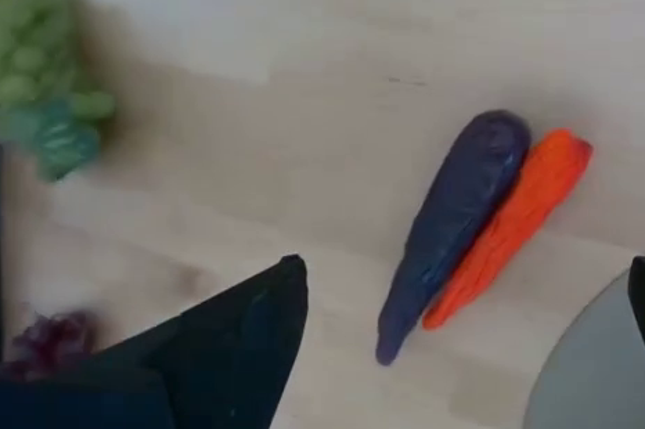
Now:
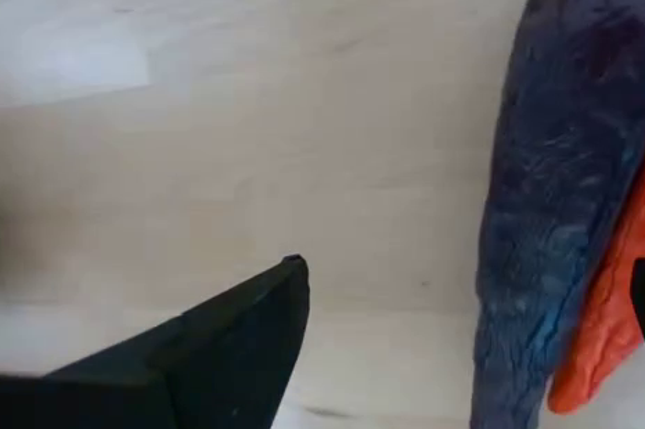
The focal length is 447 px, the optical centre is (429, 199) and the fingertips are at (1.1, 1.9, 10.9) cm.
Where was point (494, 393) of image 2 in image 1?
[397, 302]
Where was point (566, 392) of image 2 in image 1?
[433, 316]
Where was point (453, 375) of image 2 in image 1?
[377, 287]
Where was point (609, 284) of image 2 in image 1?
[467, 262]
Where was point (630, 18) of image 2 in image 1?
[499, 151]
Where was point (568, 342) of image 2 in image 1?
[441, 286]
